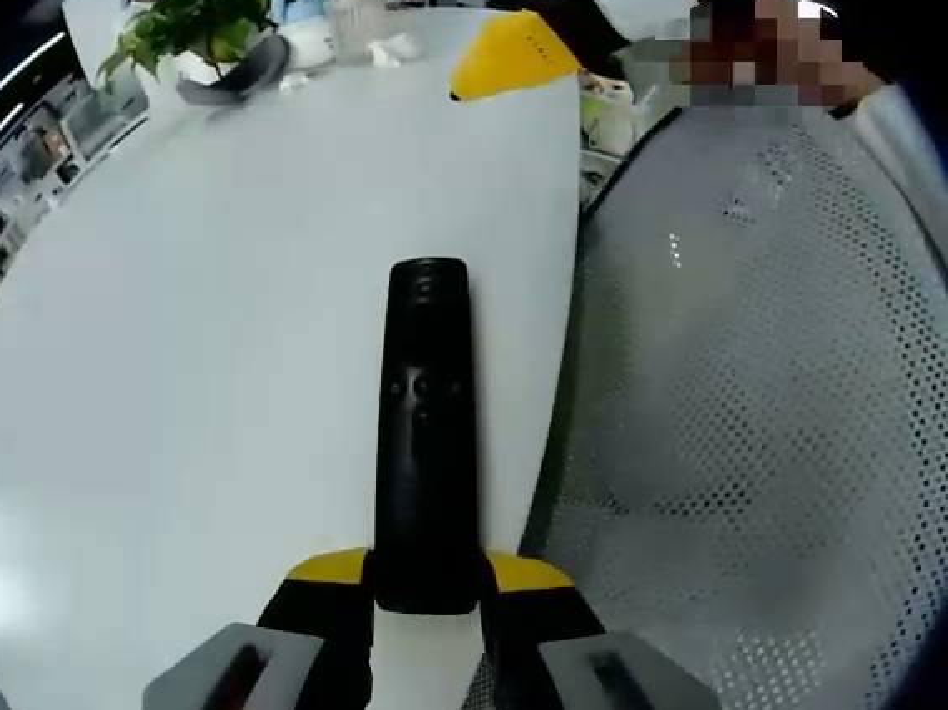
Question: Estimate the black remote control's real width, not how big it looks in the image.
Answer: Around 3.4 centimeters

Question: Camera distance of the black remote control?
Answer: Around 10.2 centimeters

